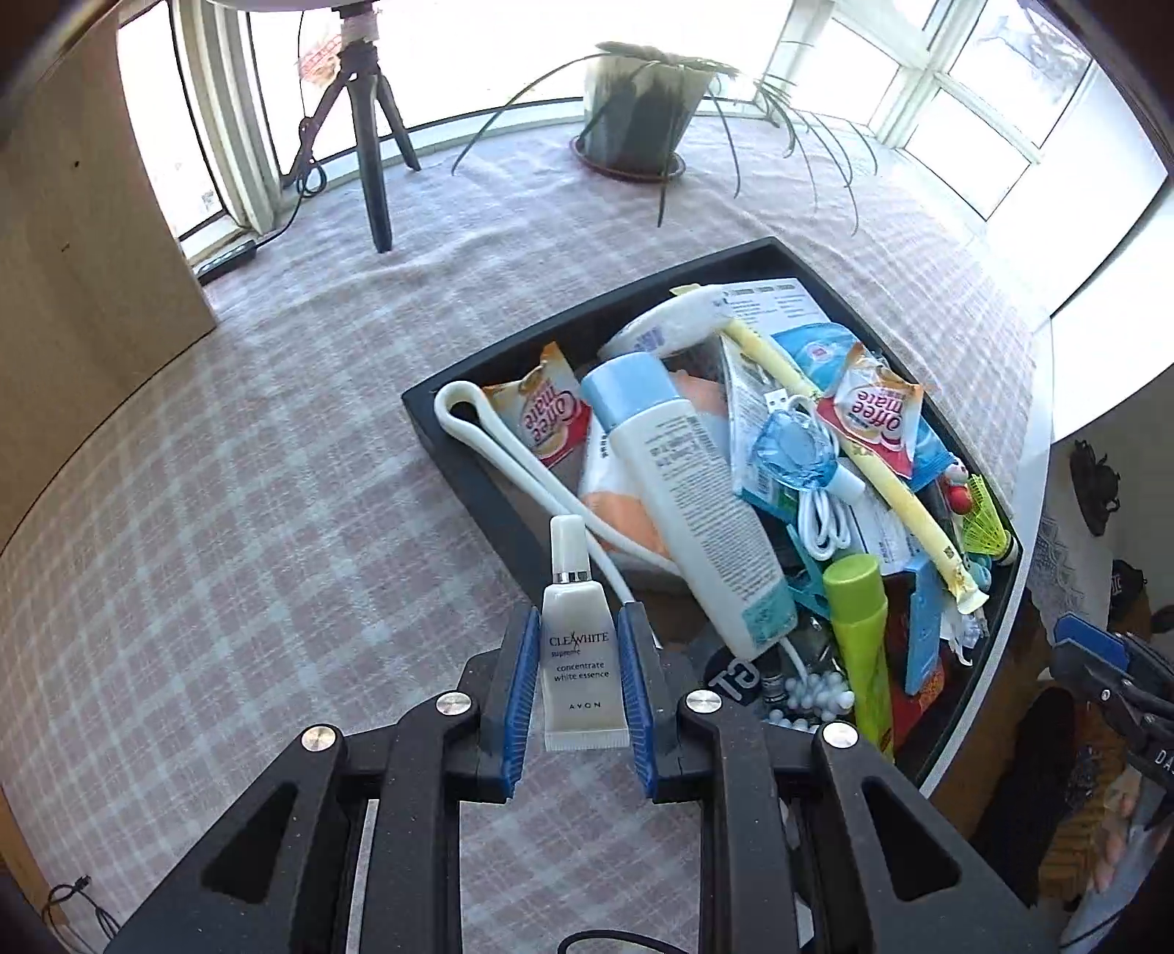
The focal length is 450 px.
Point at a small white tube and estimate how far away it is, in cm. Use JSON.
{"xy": [580, 661], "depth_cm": 10.5}
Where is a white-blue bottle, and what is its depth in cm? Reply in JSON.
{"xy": [683, 478], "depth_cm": 17.2}
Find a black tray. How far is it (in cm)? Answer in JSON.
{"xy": [588, 323], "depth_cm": 23.9}
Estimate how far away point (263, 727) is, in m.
0.169
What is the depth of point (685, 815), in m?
0.185
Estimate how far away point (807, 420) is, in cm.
17.8
